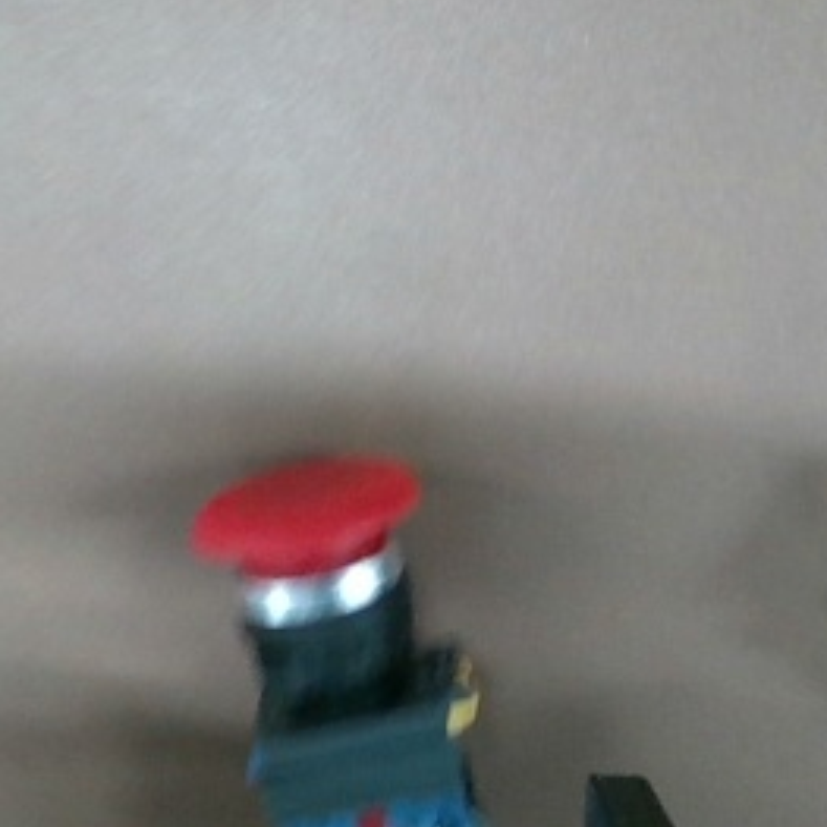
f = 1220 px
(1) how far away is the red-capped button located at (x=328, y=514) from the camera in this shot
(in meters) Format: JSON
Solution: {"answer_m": 0.199}
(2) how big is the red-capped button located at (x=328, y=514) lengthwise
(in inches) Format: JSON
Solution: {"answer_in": 1.4}
